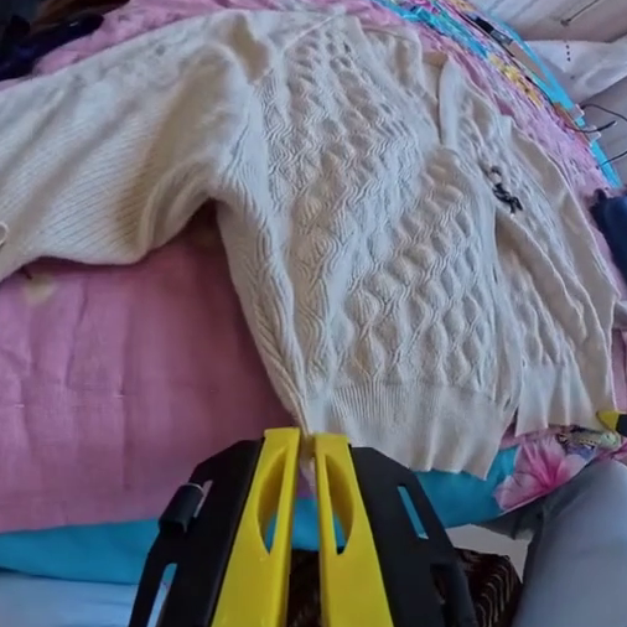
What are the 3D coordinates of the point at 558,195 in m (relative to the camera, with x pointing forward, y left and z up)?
(0.503, -0.395, 0.228)

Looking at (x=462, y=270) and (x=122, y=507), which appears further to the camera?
(x=462, y=270)

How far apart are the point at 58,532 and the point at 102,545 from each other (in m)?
0.028

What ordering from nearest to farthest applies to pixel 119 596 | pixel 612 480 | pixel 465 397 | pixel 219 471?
pixel 219 471
pixel 119 596
pixel 465 397
pixel 612 480

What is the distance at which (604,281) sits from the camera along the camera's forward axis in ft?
1.362

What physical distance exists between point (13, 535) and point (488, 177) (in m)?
0.579

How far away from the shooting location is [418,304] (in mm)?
249

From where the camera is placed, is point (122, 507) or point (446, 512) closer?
point (122, 507)

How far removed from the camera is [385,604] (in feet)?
0.168

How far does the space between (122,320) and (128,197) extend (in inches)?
3.10

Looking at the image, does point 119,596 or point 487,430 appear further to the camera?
point 487,430

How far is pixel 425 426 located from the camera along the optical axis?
235mm

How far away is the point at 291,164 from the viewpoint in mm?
257

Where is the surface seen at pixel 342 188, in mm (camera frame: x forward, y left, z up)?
(259, -21, 93)

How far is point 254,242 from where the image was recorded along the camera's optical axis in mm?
199

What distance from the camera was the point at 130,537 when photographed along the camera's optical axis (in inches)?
6.35

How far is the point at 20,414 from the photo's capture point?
0.144 metres

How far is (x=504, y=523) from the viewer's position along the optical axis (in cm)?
47.5

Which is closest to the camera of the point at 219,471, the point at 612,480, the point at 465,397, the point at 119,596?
the point at 219,471

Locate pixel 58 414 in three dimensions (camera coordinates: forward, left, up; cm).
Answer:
(15.4, 13.8, -4.4)

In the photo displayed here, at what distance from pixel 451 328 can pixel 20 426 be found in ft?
0.953

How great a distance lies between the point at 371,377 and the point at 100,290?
0.173m

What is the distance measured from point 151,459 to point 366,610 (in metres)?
0.157
